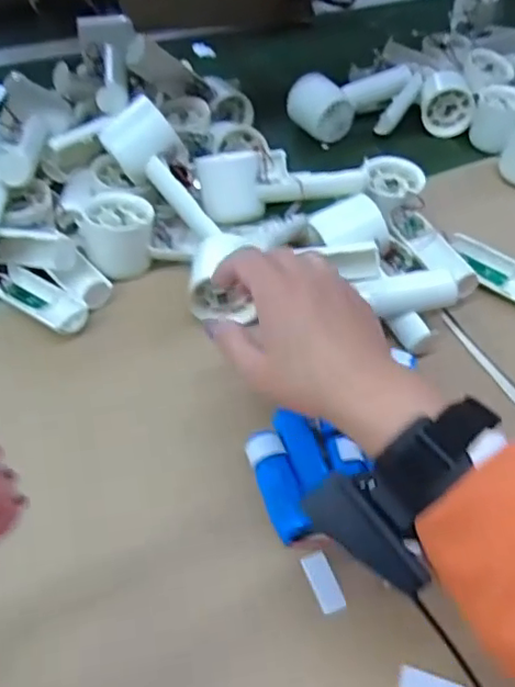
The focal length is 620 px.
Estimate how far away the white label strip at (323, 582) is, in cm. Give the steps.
Opposite edges: (310, 553), (337, 612)
Actual span ≈ 4.0 cm
Apparent span = √((337 − 310)² + (612 − 553)²) = 65 px
Distance = focal length × actual span ÷ apparent span = 620 × 4.0 ÷ 65 = 38.2 cm
